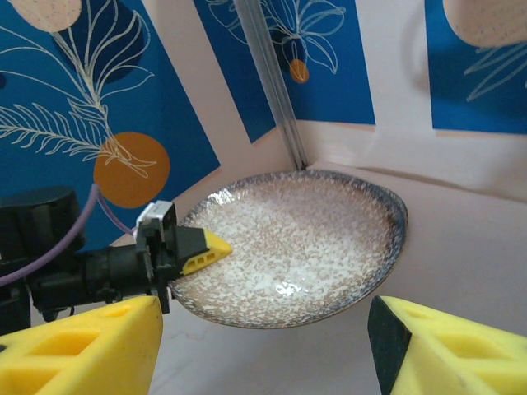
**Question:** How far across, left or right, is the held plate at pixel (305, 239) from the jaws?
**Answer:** 0.046 meters to the right

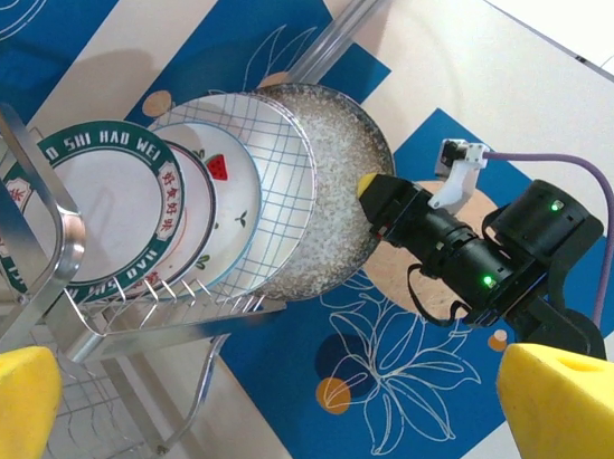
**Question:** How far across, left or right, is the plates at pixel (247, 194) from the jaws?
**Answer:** 0.028 meters to the left

